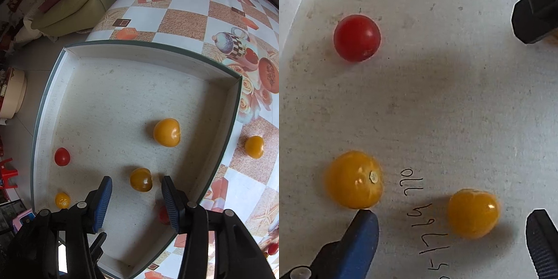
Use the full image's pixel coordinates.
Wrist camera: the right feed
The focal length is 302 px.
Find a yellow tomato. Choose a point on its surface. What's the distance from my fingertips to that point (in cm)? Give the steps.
Where the fingertips would meet: at (451, 215), depth ≈ 13.1 cm
Yellow tomato: at (472, 213), depth ≈ 11.3 cm
Forward = object depth - fingertip depth = 11.3 - 13.1 = -1.8 cm
Right of the fingertips ≈ 0.8 cm
Down from the fingertips ≈ -0.6 cm
Straight-line distance = √(forward² + right² + down²) = √((-1.8)² + 0.8² + (-0.6)²) = 2.1 cm
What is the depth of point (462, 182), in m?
0.132
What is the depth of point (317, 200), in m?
0.130
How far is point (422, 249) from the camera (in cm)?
12.7
